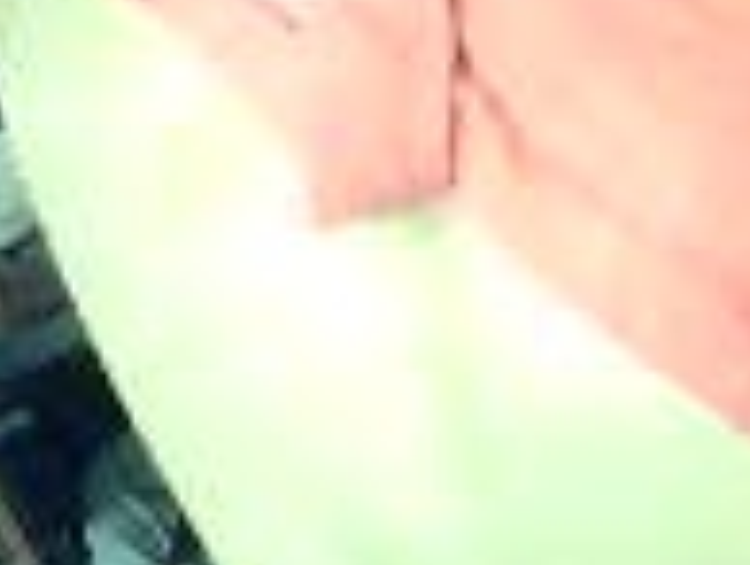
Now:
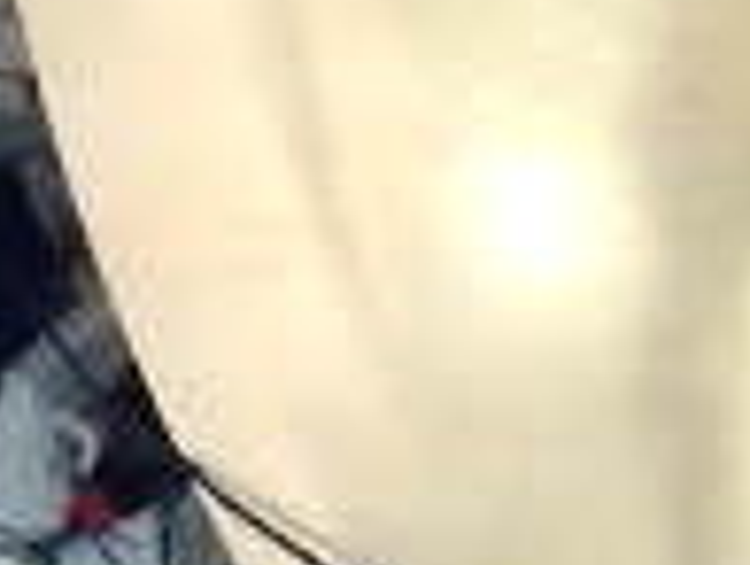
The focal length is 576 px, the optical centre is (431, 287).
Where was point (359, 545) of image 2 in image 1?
out of view
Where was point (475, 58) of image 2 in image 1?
[311, 345]
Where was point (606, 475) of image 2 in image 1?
out of view
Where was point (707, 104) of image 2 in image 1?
[452, 376]
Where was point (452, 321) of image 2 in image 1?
[356, 518]
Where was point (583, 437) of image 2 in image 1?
out of view
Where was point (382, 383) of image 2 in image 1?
[332, 556]
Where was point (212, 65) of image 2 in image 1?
[179, 338]
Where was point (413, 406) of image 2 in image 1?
out of view
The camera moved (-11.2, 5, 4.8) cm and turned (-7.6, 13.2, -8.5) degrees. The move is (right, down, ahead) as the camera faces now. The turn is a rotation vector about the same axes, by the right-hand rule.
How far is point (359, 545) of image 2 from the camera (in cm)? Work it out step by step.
In image 1: out of view, so can't triangulate
Depth by eye ≈ 26.9 cm
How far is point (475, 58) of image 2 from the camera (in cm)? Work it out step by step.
In image 1: (311, 345)
Lens distortion: too large to triangulate
Depth by eye ≈ 16.1 cm
